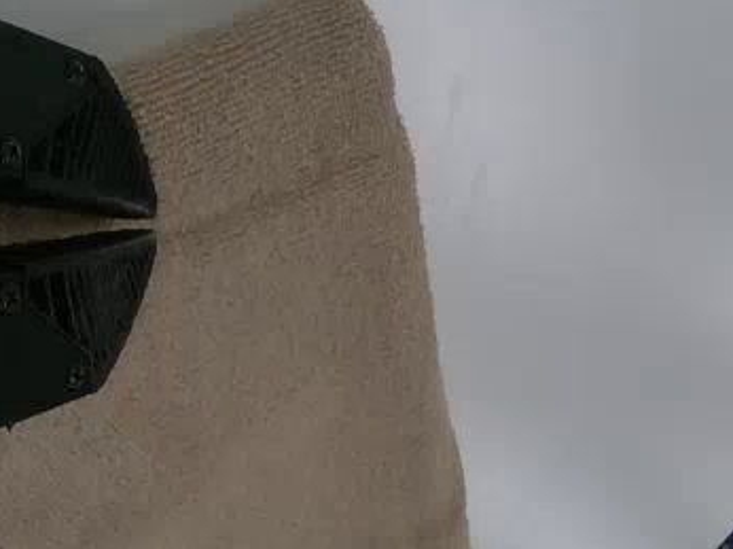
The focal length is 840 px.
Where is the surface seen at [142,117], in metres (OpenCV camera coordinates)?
(-0.054, -0.039, 0.206)

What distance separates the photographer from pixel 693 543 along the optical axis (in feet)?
2.311

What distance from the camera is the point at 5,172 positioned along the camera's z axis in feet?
0.517

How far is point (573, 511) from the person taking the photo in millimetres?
524

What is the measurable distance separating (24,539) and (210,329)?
76 mm

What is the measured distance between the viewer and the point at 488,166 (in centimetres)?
32.8

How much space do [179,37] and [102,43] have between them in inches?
0.80

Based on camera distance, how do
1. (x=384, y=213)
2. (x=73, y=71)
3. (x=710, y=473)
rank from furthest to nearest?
(x=710, y=473) > (x=384, y=213) > (x=73, y=71)

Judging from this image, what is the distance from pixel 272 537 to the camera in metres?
0.310

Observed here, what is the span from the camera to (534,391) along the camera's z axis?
0.429m

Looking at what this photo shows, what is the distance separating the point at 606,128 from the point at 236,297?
20.2 cm

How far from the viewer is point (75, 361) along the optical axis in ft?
0.584

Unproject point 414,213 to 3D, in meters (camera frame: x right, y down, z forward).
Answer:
(0.016, -0.020, 0.275)

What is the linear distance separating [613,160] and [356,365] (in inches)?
6.71

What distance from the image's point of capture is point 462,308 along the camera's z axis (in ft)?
1.182

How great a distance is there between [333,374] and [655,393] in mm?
311

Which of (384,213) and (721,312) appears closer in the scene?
(384,213)

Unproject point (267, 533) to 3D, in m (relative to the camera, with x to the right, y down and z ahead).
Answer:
(-0.035, 0.092, 0.308)

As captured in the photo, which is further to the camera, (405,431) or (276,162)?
(405,431)

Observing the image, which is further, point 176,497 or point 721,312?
point 721,312

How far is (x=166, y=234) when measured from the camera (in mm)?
225

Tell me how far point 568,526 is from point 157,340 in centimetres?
37.3

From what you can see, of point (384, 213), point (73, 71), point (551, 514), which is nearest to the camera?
point (73, 71)
